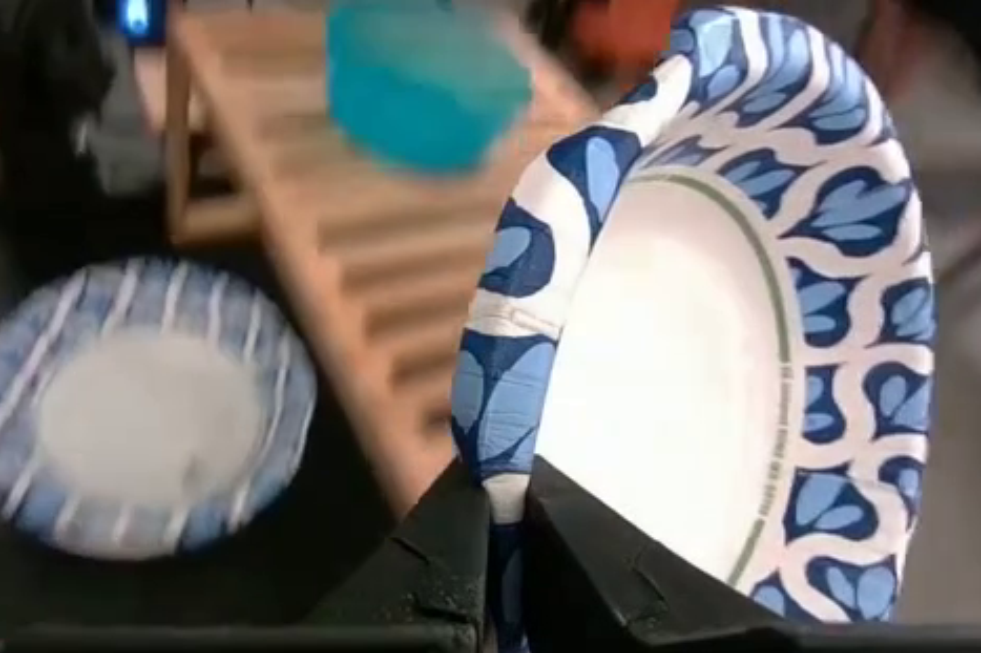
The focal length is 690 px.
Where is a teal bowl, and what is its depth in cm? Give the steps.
Location: (425, 74)
Endpoints: (328, 78), (528, 100)
Apparent size = √((528 − 328)² + (100 − 78)²) = 201 px
Real size ≈ 10.9 cm
Distance from the camera = focal length × real size ÷ apparent size = 690 × 10.9 ÷ 201 = 37.4 cm
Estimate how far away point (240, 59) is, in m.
0.41
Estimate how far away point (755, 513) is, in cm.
18.3
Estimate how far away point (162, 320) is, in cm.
47.5
